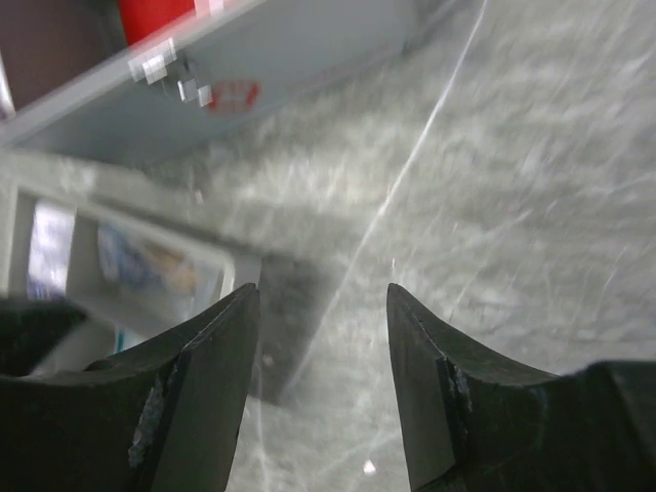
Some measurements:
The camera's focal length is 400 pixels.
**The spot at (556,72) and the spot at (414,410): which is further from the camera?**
spot at (556,72)

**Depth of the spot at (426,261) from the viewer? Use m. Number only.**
0.271

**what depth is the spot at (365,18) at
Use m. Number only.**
0.223

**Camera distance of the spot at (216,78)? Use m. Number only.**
0.233

